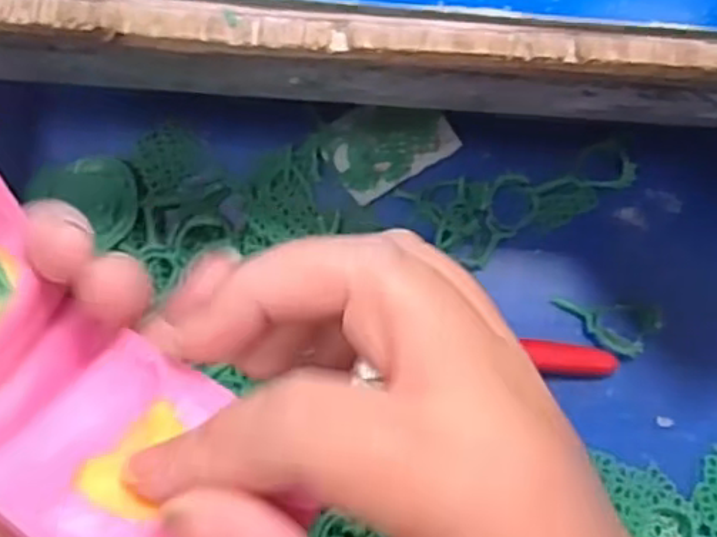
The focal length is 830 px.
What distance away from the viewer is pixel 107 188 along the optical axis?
0.33 m

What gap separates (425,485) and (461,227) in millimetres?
196

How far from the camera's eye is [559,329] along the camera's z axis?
336 millimetres

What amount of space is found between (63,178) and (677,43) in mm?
228

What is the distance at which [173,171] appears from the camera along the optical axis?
1.103ft

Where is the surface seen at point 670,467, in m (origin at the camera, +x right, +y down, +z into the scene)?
(0.119, 0.075, 0.329)

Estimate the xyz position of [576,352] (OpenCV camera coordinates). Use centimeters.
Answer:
(8.4, 3.2, 33.2)

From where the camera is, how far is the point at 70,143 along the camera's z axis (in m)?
0.33

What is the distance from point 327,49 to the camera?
217mm

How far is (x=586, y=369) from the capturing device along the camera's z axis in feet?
1.07

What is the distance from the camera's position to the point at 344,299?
16.3 cm

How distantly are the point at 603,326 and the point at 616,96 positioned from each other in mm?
114

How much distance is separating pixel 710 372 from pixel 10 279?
10.58 inches

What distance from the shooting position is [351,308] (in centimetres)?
16.3

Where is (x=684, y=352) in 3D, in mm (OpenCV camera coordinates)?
(128, 32, 336)

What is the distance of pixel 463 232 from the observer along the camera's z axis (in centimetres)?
33.3
